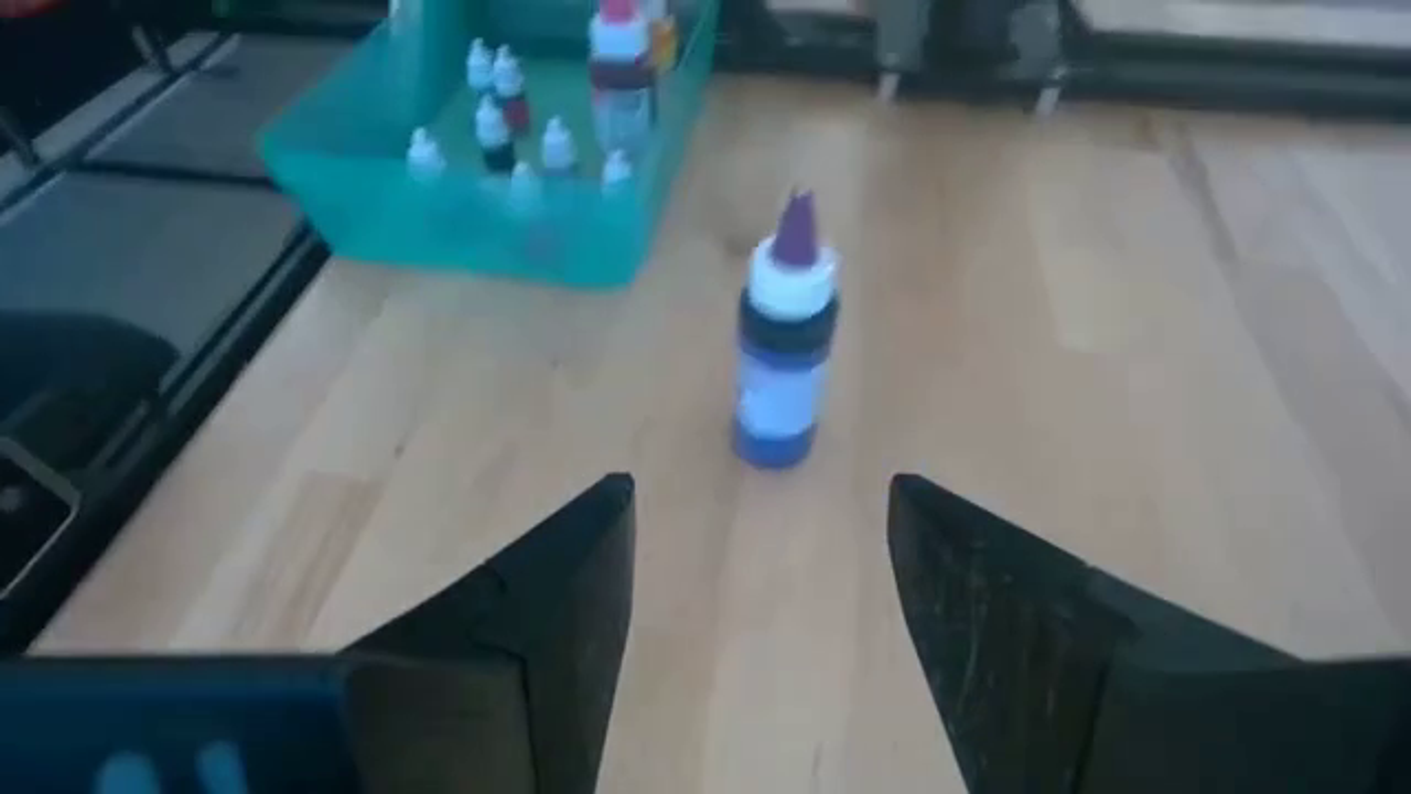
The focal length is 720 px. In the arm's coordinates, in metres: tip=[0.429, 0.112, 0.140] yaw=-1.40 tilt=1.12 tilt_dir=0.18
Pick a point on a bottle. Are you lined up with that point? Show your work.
Bottle: pixel (790, 294)
Spot straight below the gripper: (742, 791)
Offset right in the picture ≈ 0.017 m
Offset up in the picture ≈ 0.124 m
Picture right, in the arm's axes = (cos(yaw), sin(yaw)) = (cos(-1.40), sin(-1.40)) = (0.170, -0.985)
Picture up, in the arm's axes = (-sin(yaw), cos(yaw)) = (0.985, 0.170)
Move = offset right × picture right + offset up × picture up = 0.017 × (0.170, -0.985) + 0.124 × (0.985, 0.170) = (0.125, 0.004) m
New position = tip + move = (0.429, 0.112) + (0.125, 0.004) = (0.554, 0.116) m
Distance to move = √(0.125² + 0.004²) = 0.125 m
Lined up (within 0.02 m)? 0.125 ≥ 0.02, so no
